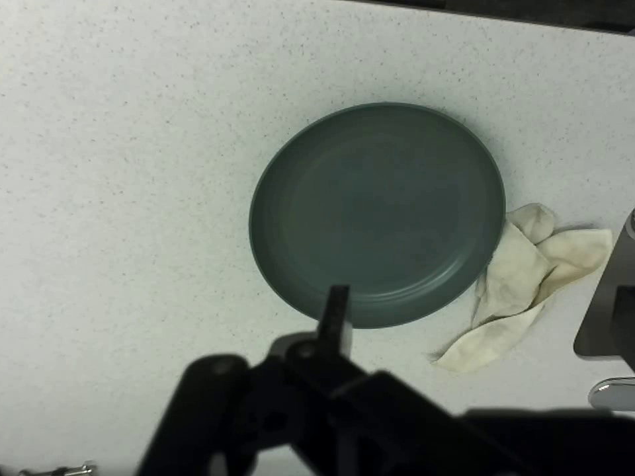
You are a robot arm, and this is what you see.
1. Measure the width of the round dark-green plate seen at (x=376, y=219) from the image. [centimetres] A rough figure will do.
approximately 25 cm
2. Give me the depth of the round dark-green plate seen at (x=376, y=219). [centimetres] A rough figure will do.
approximately 50 cm
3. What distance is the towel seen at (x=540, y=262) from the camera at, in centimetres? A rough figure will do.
approximately 51 cm
